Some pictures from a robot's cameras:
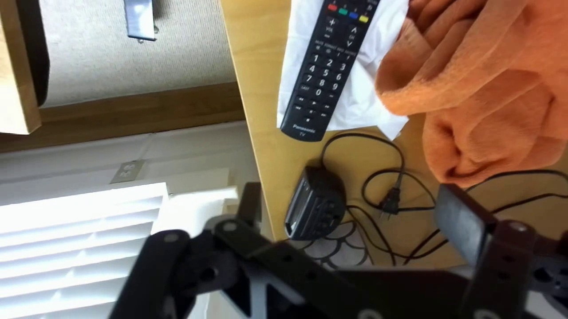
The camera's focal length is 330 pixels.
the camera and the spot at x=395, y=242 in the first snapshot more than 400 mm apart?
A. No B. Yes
B
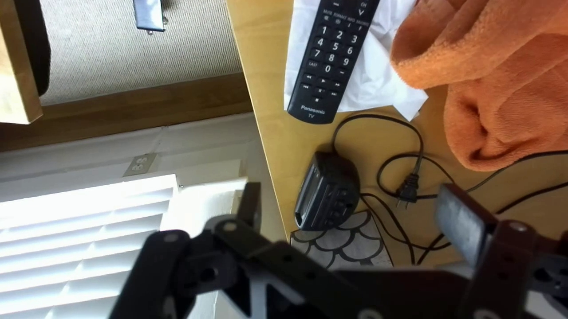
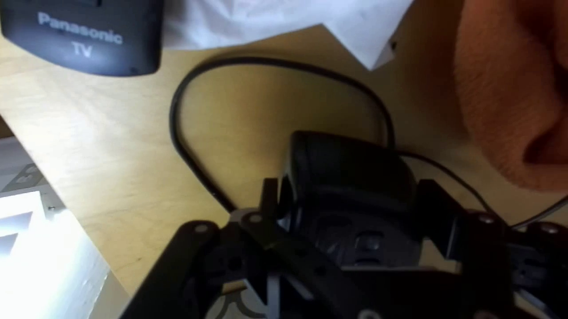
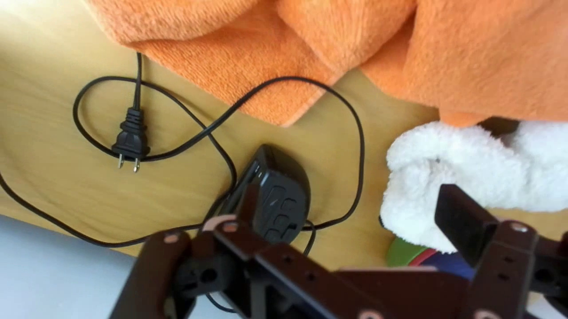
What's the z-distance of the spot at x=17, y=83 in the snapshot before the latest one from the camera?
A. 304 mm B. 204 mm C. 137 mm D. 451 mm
C
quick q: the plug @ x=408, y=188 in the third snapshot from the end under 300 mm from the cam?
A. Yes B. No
B
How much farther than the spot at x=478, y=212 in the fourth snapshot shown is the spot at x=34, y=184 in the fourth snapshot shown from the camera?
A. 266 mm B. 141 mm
B
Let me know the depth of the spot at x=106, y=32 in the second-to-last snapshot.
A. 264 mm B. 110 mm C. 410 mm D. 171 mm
B
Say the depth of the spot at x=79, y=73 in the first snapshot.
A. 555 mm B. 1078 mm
B
